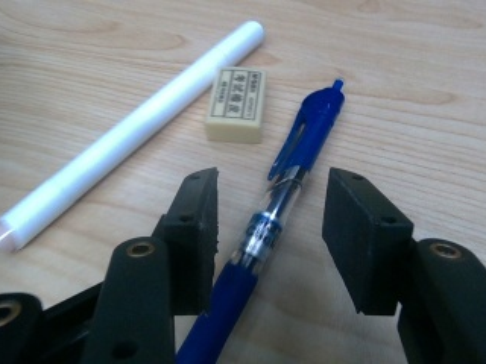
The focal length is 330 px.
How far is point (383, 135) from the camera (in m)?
0.142
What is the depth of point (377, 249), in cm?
7.1
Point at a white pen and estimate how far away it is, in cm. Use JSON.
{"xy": [59, 191], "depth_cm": 12.1}
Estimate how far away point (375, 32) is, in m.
0.174
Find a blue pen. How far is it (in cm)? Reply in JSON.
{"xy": [202, 345], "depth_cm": 9.6}
